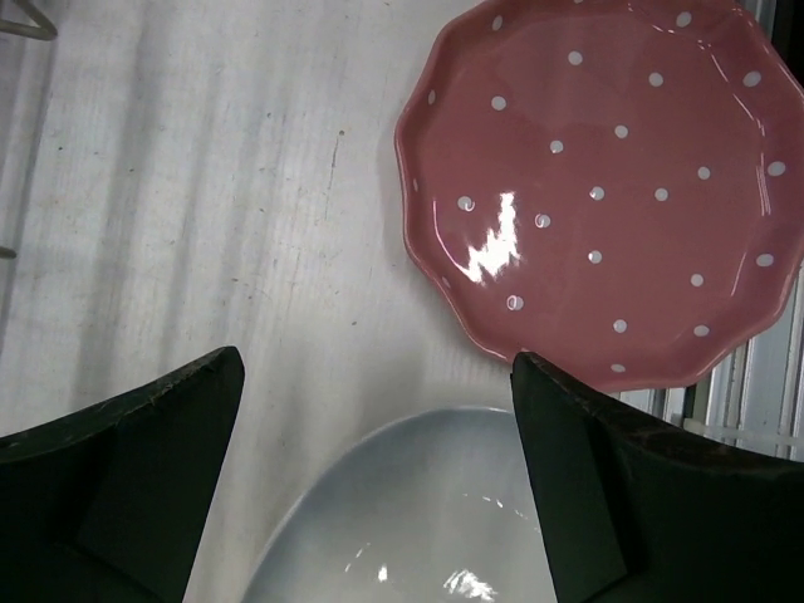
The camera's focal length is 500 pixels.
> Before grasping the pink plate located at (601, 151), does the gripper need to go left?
no
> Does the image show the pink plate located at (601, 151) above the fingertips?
Yes.
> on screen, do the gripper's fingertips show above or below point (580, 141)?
In the 2D image, the gripper's fingertips are below point (580, 141).
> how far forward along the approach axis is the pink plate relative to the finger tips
The forward offset of the pink plate from the gripper's fingertips along the gripper's axis is 12.4 centimetres.
